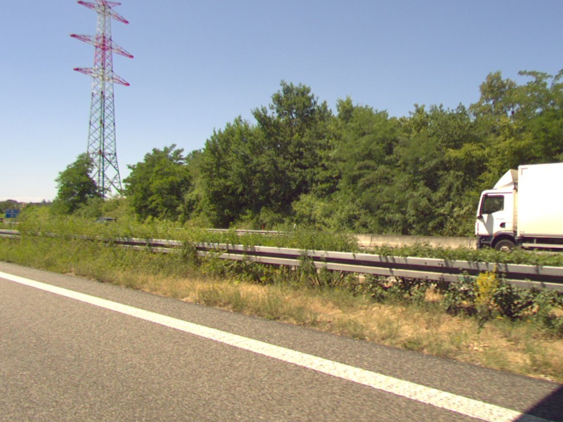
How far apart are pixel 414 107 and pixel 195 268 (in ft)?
103

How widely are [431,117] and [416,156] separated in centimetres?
591

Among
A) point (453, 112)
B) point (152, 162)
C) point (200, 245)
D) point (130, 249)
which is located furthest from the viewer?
point (152, 162)

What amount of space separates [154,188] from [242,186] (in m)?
15.1

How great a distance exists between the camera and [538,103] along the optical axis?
30201 mm

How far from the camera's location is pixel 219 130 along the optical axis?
5245 centimetres

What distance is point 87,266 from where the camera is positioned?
12546 mm

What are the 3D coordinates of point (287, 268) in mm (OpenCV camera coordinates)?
(128, 1006, 9324)

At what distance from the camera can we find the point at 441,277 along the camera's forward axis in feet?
22.5

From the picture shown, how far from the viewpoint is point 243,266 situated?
1059 centimetres

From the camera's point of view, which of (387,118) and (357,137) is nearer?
(357,137)

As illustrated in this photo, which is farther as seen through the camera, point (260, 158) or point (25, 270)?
point (260, 158)

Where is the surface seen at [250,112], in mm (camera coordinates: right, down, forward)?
(-2662, -8722, 46578)

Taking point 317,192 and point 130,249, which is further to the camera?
point 317,192

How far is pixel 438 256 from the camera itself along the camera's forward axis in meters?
6.99

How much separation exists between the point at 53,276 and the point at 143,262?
2.08 metres

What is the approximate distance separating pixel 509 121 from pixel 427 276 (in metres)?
26.9

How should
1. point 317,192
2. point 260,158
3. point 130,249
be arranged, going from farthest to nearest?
point 260,158, point 317,192, point 130,249

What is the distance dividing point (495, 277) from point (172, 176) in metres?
57.1

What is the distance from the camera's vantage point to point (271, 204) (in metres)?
46.3

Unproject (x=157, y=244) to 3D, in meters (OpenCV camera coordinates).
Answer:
(-2.92, 0.77, 12.65)

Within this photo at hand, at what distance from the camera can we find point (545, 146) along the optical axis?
1157 inches

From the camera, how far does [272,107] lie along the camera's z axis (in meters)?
48.1
